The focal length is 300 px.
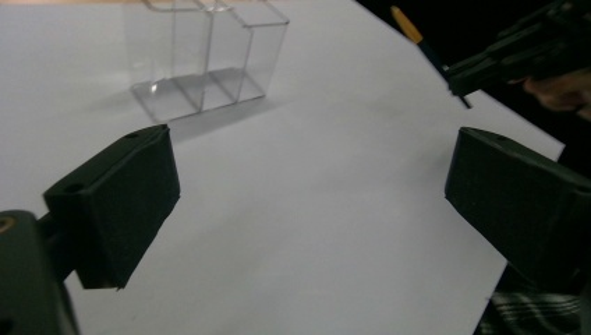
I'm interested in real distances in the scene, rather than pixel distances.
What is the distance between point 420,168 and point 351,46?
0.865 feet

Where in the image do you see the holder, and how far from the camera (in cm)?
[205,56], 24.1 cm

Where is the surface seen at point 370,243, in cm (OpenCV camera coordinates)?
(6.3, 6.4, 25.4)

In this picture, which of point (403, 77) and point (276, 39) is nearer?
point (276, 39)

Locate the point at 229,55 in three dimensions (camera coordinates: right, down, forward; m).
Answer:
(-0.056, -0.096, 0.257)

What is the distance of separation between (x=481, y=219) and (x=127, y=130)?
25.9cm

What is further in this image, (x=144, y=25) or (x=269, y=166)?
(x=269, y=166)

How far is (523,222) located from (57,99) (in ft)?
1.031

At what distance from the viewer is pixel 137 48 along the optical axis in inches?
9.20

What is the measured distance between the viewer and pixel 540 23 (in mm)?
276

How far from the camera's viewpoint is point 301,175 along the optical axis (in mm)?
281

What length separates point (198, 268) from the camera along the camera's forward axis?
19.7cm

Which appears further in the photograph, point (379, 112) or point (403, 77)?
point (403, 77)

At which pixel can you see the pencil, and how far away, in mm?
[418, 42], 261 mm

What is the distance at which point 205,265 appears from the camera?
7.86 inches

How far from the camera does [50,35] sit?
296 millimetres

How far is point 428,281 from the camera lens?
0.815 feet

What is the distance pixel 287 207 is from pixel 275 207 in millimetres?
11

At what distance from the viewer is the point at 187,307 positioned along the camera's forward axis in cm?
18.0
